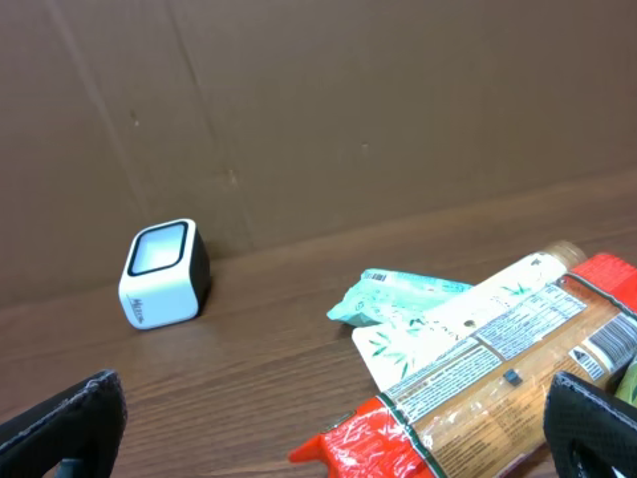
For alignment with the red-ended packet at 451,424, what lateral step should the arm take?

right 2.6 in

According to the camera on the gripper, do we move up or down to point at the red-ended packet at 451,424?

down

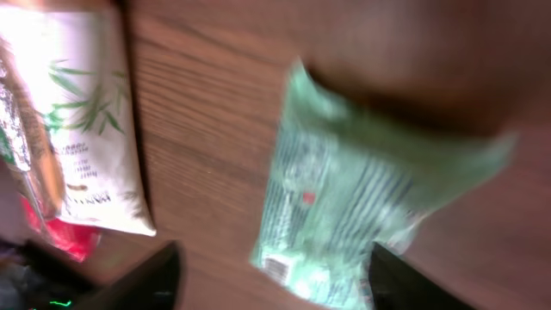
For alignment with the mint-green packet at 364,175, what lateral step should the arm take?

right 1.4 in

According to the camera on the gripper, do we move up or down to point at the mint-green packet at 364,175?

up

